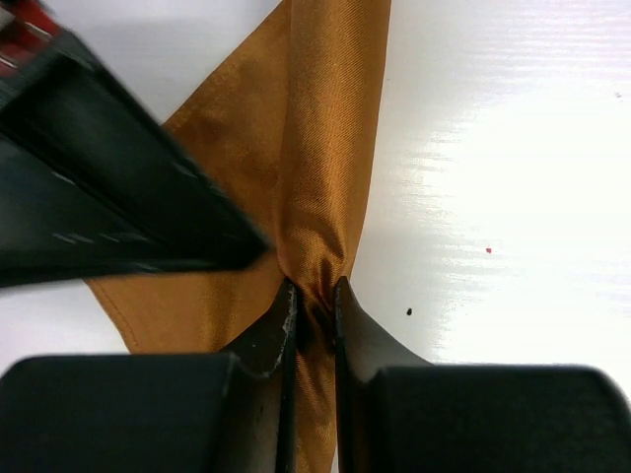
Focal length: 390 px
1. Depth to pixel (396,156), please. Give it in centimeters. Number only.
15.7
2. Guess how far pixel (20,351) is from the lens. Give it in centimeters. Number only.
19.9
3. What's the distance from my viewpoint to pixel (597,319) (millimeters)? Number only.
143
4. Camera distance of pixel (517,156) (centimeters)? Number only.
14.7
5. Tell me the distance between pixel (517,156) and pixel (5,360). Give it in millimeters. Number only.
265
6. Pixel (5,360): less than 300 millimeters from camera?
yes
